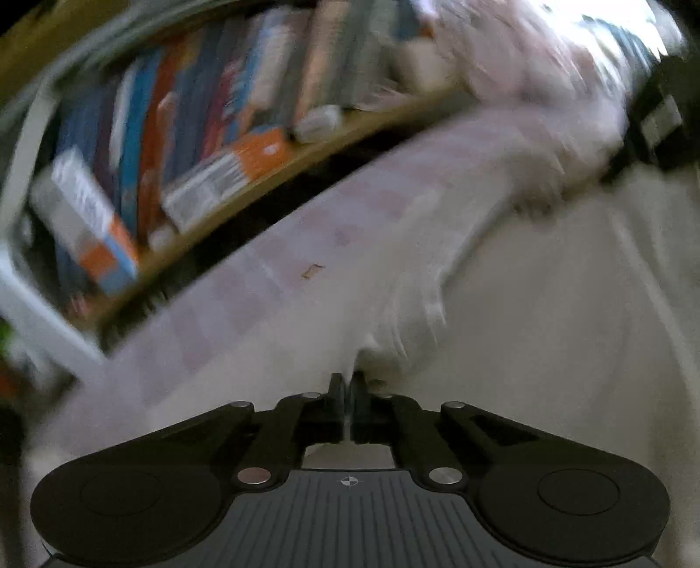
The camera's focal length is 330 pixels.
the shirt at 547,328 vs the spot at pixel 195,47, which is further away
the spot at pixel 195,47
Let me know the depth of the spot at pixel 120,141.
approximately 0.256 meters
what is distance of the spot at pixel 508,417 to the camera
approximately 0.133 meters
